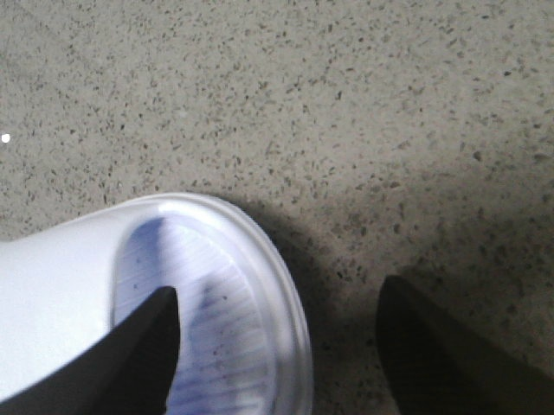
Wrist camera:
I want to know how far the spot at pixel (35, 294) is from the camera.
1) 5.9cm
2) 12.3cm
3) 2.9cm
2)
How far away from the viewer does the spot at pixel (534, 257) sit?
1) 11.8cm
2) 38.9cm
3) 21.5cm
1)
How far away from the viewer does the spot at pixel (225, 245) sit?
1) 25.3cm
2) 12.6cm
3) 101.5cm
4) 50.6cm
2)
